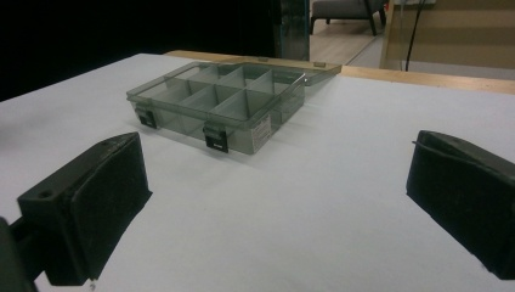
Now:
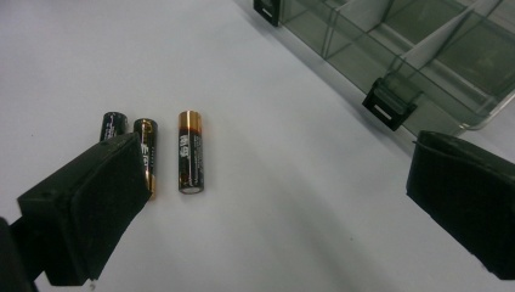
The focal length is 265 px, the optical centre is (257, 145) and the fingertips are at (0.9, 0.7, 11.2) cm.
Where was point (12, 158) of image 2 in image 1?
out of view
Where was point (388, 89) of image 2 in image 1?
[209, 130]
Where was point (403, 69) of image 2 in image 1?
[210, 117]
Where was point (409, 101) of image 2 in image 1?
[219, 130]
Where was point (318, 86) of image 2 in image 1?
[183, 148]
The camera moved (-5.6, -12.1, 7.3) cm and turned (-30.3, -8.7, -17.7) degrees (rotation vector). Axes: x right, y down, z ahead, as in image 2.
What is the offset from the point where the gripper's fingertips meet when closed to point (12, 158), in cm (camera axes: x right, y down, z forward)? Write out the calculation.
Match in image 1: out of view, so can't triangulate
Depth by eye: about 16.5 cm
Right of the camera = (x - centre x) * depth / focal length = (12 - 257) * 16.5 / 265 = -15.3 cm
Down from the camera = (y - centre y) * depth / focal length = (158 - 145) * 16.5 / 265 = 0.8 cm
Offset = (right, down, depth) - fingertips = (-15.3, 0.8, 16.5) - (0.9, 0.7, 11.2) = (-16.2, 0.1, 5.3) cm
Between the fingers? no
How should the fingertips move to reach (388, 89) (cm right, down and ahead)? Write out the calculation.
Match in image 1: (209, 130)
Lens distortion: small
Without the rotation = (209, 130) rotated by (30.3, 8.7, 17.7) degrees = (277, -38)
Disparity in y = -38 - 89 = -127 px
Pixels from centre = -38 - 145 = -183 px
Depth = (focal length * move down - pixels from centre * move ahead) / disparity = (265 * (-12.1) - (-183) * 7.3) / (-127) = (-3206.5 - (-1335.9)) / (-127) = -1870.6 / (-127) = 14.7 cm
Right of the camera = (x - centre x) * depth / focal length = (388 - 257) * 14.7 / 265 = 7.3 cm
Down from the camera = (y - centre y) * depth / focal length = (89 - 145) * 14.7 / 265 = -3.1 cm
Offset = (right, down, depth) - fingertips = (7.3, -3.1, 14.7) - (0.9, 0.7, 11.2) = (6.4, -3.8, 3.5) cm
Between the fingers? no
